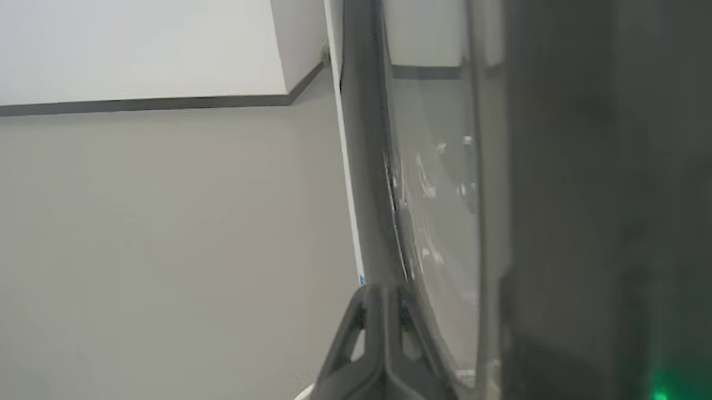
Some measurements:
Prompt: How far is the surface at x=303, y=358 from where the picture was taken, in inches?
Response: 27.7

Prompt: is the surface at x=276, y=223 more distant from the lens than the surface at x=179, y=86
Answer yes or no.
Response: no

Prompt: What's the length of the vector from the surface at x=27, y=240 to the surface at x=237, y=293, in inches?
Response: 22.1

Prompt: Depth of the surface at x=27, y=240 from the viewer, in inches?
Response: 41.1

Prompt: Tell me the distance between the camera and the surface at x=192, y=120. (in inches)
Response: 64.9

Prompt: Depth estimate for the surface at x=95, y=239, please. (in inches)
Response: 40.5

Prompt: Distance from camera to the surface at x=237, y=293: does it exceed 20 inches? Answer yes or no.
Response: yes

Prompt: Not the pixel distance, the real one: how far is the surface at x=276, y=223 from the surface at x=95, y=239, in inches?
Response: 15.5

